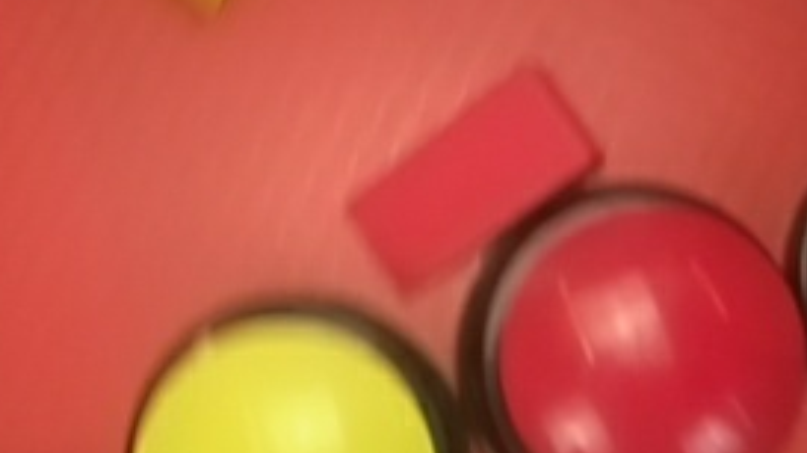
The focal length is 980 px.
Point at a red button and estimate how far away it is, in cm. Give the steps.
Pixel: (642, 350)
Edges: (515, 440), (778, 274)
Size in the image = √((778 - 515)² + (440 - 274)²) = 311 px
Actual size ≈ 7.4 cm
Depth = focal length · actual size / size in the image = 980 · 7.4 / 311 = 23.3 cm
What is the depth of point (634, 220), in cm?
22.9
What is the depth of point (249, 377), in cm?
22.4
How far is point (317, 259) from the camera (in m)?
0.260
